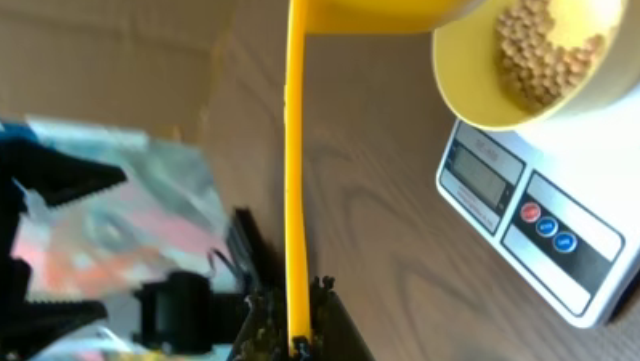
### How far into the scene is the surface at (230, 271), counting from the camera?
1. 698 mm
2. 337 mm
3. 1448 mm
1

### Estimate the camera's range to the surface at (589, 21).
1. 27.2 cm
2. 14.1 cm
1

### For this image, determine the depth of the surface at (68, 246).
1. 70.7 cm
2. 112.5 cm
2

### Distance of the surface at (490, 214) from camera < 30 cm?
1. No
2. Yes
1

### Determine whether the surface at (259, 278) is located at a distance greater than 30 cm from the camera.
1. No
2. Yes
2

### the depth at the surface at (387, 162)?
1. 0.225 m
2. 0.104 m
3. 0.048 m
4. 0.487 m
4

